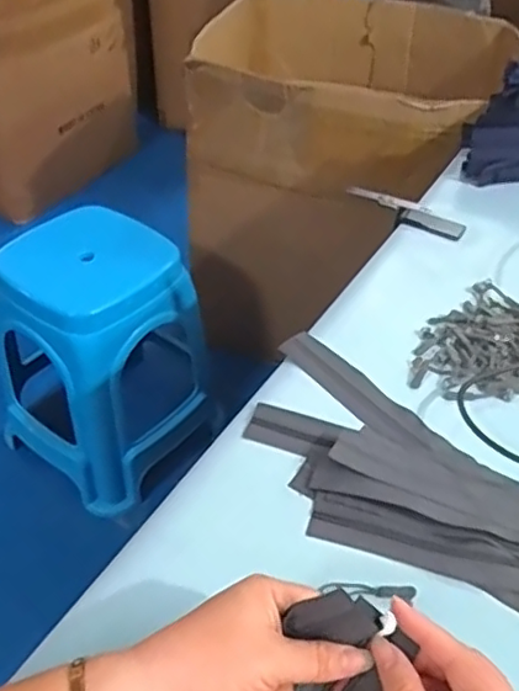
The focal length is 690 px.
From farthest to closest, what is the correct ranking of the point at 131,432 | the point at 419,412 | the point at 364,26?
the point at 364,26
the point at 131,432
the point at 419,412

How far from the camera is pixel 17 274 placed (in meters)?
1.229

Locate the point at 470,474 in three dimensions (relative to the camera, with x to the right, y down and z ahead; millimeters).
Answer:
(167, 103, 545)

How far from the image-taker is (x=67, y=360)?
1.183 metres

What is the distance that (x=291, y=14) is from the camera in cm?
156.0

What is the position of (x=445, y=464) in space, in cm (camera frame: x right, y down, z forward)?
(14.9, 9.6, 55.0)

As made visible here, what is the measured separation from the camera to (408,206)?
82.3cm

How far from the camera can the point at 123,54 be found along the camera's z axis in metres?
2.163

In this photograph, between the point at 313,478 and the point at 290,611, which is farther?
the point at 313,478

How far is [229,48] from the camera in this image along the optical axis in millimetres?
1500

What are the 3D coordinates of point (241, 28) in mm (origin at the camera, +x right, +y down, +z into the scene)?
(-39, -663, 1486)

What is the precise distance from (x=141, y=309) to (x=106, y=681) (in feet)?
2.916

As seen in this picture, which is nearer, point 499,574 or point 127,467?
point 499,574

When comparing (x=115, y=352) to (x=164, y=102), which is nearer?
(x=115, y=352)

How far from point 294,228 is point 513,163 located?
57.6 cm

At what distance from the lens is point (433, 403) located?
1.987 ft

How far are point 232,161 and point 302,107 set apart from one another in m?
0.185

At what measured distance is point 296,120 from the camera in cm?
124.6

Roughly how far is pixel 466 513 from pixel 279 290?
0.970 metres

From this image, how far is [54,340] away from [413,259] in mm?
660

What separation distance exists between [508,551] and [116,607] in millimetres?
276

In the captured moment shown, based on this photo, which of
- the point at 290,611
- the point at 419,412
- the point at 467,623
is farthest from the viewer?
the point at 419,412

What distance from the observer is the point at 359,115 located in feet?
3.961
